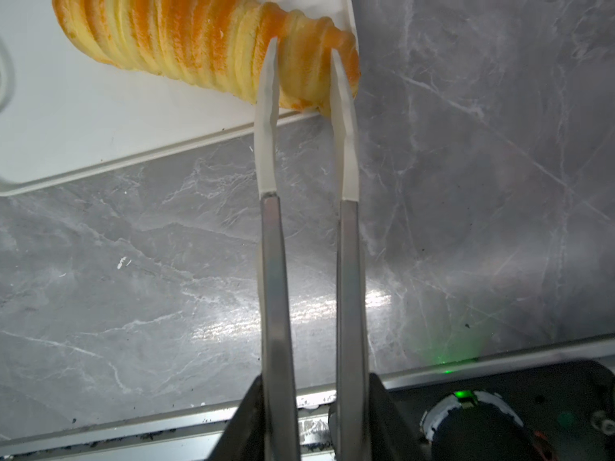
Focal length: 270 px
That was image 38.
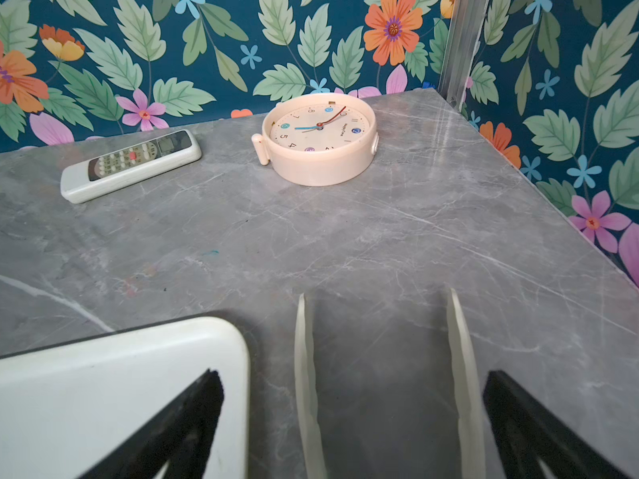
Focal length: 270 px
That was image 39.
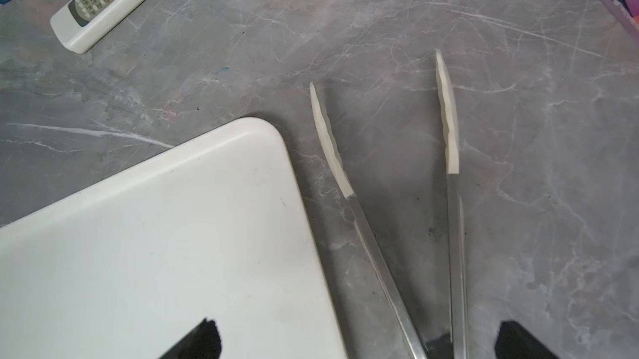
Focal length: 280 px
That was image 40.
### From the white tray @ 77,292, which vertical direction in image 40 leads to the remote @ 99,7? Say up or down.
Up.

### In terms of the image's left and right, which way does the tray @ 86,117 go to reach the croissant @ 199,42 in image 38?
Right.

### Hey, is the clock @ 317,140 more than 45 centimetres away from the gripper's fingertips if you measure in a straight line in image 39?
No.

